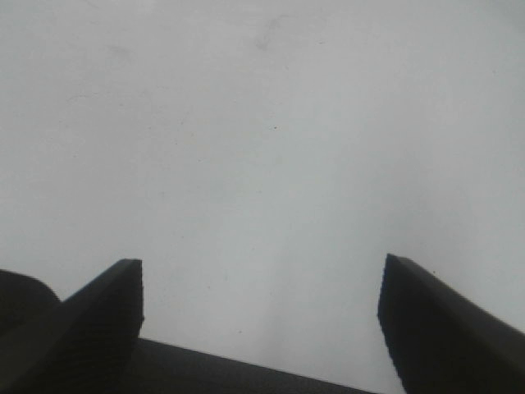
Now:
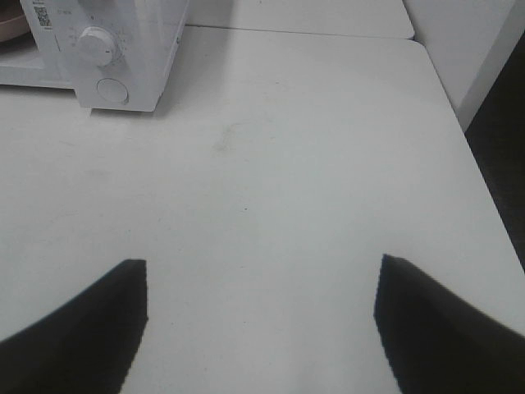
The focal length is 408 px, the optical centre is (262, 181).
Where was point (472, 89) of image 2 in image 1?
out of view
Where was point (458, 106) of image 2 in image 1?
out of view
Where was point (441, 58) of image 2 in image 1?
out of view
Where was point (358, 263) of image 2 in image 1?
[380, 211]
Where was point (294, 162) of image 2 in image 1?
[338, 80]
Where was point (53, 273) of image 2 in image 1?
[66, 162]
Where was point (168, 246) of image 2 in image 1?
[187, 155]
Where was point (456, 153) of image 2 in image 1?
[522, 102]
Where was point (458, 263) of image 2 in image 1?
[483, 229]
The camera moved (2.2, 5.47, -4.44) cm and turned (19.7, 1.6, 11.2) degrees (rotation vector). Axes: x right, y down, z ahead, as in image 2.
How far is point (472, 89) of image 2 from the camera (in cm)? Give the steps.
Match in image 1: out of view, so can't triangulate
Depth by eye ≈ 55.0 cm
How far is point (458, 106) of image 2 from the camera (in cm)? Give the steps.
Match in image 1: out of view, so can't triangulate
Depth by eye ≈ 57.6 cm
